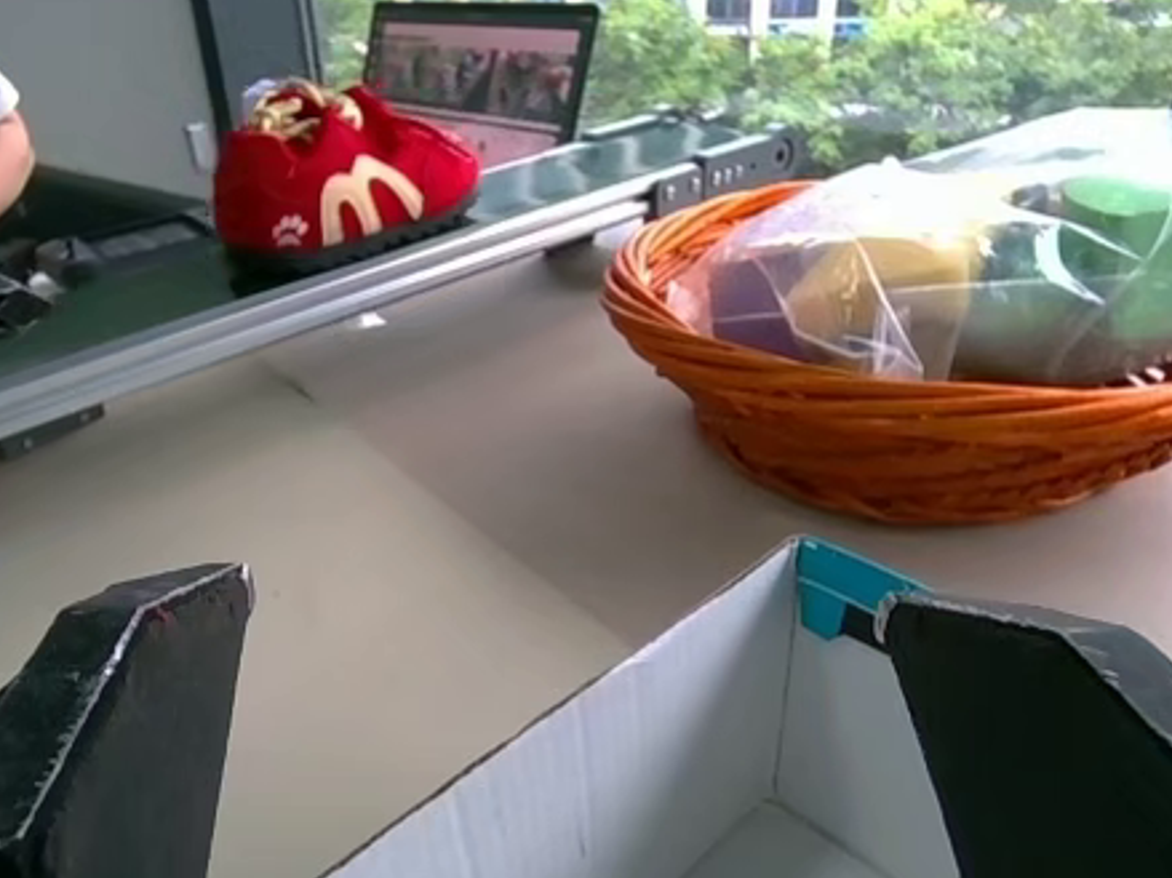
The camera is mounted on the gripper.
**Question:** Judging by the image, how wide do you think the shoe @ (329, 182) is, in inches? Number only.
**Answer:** 3.8

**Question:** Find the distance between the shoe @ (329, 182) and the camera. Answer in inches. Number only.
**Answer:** 20.8

